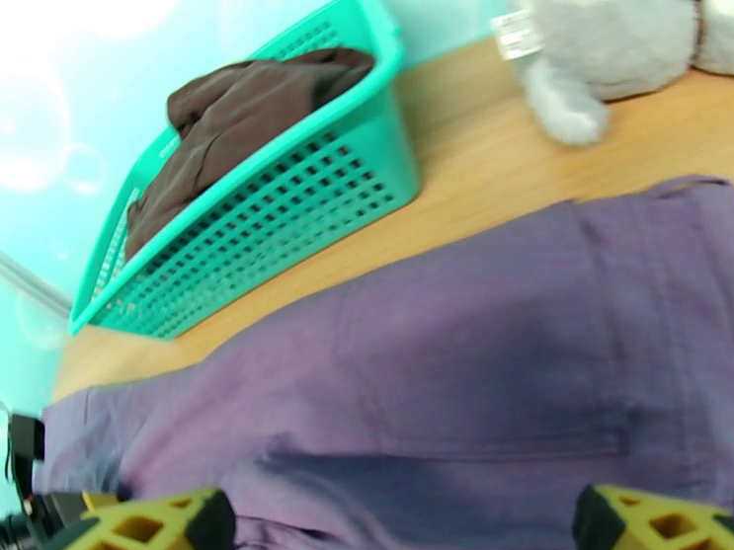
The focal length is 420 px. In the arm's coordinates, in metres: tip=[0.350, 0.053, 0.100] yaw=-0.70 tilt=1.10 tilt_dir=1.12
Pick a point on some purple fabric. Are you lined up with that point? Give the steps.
Purple fabric: pixel (404, 432)
Spot straight below the gripper: (488, 524)
Error right in the picture ≈ -0.038 m
Error up in the picture ≈ 0.044 m
Picture right, in the arm's axes = (cos(yaw), sin(yaw)) = (cos(-0.70), sin(-0.70)) = (0.765, -0.644)
Picture up, in the arm's axes = (-sin(yaw), cos(yaw)) = (0.644, 0.765)
Move = error right × picture right + error up × picture up = -0.038 × (0.765, -0.644) + 0.044 × (0.644, 0.765) = (-0.001, 0.058) m
New position = tip + move = (0.350, 0.053) + (-0.001, 0.058) = (0.349, 0.111) m
Length of the move = √((-0.001)² + 0.058²) = 0.058 m
Lined up (within 0.02 m)? 0.058 ≥ 0.02, so no
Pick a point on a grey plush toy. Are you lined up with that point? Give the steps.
Grey plush toy: pixel (608, 48)
Spot straight below the gripper: (488, 524)
Error right in the picture ≈ 0.114 m
Error up in the picture ≈ 0.203 m
Picture right, in the arm's axes = (cos(yaw), sin(yaw)) = (cos(-0.70), sin(-0.70)) = (0.765, -0.644)
Picture up, in the arm's axes = (-sin(yaw), cos(yaw)) = (0.644, 0.765)
Move = error right × picture right + error up × picture up = 0.114 × (0.765, -0.644) + 0.203 × (0.644, 0.765) = (0.218, 0.082) m
New position = tip + move = (0.350, 0.053) + (0.218, 0.082) = (0.568, 0.135) m
Length of the move = √(0.218² + 0.082²) = 0.233 m
Lined up (within 0.02 m)? 0.233 ≥ 0.02, so no
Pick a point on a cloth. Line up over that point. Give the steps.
Cloth: pixel (234, 109)
Spot straight below the gripper: (488, 524)
Error right in the picture ≈ -0.108 m
Error up in the picture ≈ 0.225 m
Picture right, in the arm's axes = (cos(yaw), sin(yaw)) = (cos(-0.70), sin(-0.70)) = (0.765, -0.644)
Picture up, in the arm's axes = (-sin(yaw), cos(yaw)) = (0.644, 0.765)
Move = error right × picture right + error up × picture up = -0.108 × (0.765, -0.644) + 0.225 × (0.644, 0.765) = (0.062, 0.242) m
New position = tip + move = (0.350, 0.053) + (0.062, 0.242) = (0.412, 0.295) m
Length of the move = √(0.062² + 0.242²) = 0.250 m
Lined up before the move (within 0.02 m)? 0.250 ≥ 0.02, so no
